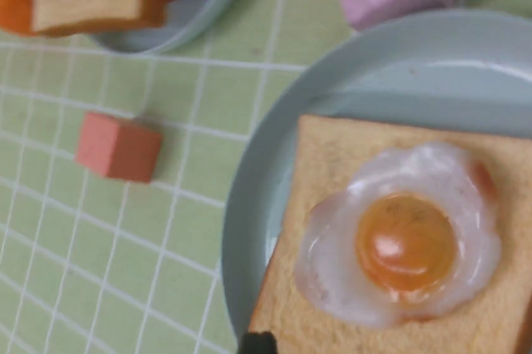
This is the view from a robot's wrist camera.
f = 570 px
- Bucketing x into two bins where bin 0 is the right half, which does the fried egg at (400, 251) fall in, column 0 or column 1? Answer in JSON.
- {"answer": "column 0"}
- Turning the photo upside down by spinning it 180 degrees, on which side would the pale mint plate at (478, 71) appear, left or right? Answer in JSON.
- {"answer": "left"}
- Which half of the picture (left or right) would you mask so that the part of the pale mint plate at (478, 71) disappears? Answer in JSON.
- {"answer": "right"}
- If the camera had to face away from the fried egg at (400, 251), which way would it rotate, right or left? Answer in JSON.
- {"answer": "left"}
